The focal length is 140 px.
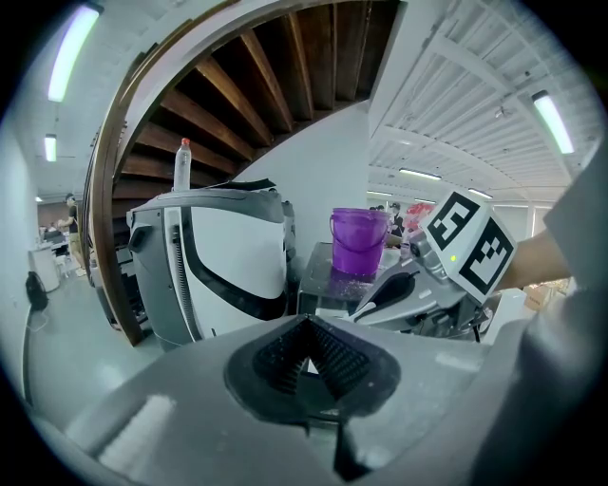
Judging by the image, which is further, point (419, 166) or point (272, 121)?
point (419, 166)

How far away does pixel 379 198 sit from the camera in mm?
4060

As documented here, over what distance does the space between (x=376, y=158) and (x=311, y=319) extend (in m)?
3.91

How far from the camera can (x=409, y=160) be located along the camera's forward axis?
101.76 inches

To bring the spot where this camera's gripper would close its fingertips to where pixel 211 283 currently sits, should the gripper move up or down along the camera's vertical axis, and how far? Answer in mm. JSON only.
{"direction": "down", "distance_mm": 69}

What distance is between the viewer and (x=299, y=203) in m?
1.58

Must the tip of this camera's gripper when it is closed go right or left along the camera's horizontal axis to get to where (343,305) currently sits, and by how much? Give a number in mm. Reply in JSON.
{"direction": "right", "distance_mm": 63}

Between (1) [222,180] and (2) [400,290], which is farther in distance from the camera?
(1) [222,180]

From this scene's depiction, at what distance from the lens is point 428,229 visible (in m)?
0.13

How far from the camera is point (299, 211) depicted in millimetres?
1599

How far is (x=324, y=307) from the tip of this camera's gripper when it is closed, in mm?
169

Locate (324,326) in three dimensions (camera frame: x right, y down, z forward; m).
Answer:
(0.014, 0.057, 0.092)

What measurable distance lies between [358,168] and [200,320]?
182.7cm

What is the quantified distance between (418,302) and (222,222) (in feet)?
1.51

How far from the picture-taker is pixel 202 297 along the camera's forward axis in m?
0.40

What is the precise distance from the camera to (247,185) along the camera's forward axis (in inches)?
21.64

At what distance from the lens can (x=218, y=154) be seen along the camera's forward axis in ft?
3.87

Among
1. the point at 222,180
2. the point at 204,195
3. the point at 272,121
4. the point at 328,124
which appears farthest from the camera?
the point at 222,180

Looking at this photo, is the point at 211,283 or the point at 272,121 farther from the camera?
the point at 272,121

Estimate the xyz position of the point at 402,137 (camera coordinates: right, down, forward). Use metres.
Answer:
(1.573, -1.747, 1.736)

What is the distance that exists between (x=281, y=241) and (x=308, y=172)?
1215 millimetres

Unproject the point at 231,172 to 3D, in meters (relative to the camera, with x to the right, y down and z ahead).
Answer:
(-0.857, -0.845, 1.462)

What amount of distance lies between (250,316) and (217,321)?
0.12 m

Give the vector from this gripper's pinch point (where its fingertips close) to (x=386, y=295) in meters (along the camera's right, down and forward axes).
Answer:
(0.101, 0.015, 0.062)

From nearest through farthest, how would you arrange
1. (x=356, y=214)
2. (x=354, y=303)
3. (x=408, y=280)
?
(x=408, y=280) → (x=354, y=303) → (x=356, y=214)

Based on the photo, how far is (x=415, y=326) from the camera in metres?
0.12

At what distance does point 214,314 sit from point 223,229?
29.1 cm
